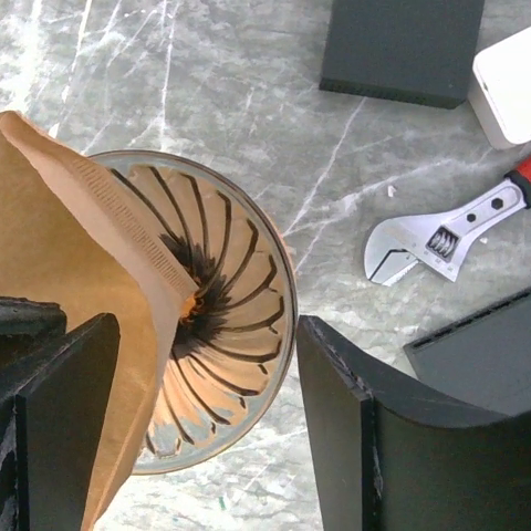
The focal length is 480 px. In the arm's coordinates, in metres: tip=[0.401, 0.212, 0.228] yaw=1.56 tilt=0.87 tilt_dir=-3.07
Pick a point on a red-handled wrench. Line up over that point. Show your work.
Red-handled wrench: pixel (429, 238)
Spot straight below the gripper: (247, 285)
Gap right in the picture ≈ 0.131 m
Gap up in the picture ≈ 0.034 m
Picture right, in the arm's axes = (cos(yaw), sin(yaw)) = (cos(1.56), sin(1.56)) = (0.011, 1.000)
Picture up, in the arm's axes = (-sin(yaw), cos(yaw)) = (-1.000, 0.011)
Move = gap right × picture right + gap up × picture up = 0.131 × (0.011, 1.000) + 0.034 × (-1.000, 0.011) = (-0.033, 0.131) m
Goal = tip + move = (0.401, 0.212) + (-0.033, 0.131) = (0.368, 0.343) m
Distance to move = √((-0.033)² + 0.131²) = 0.135 m
Lined up already (within 0.02 m)? 0.135 ≥ 0.02, so no
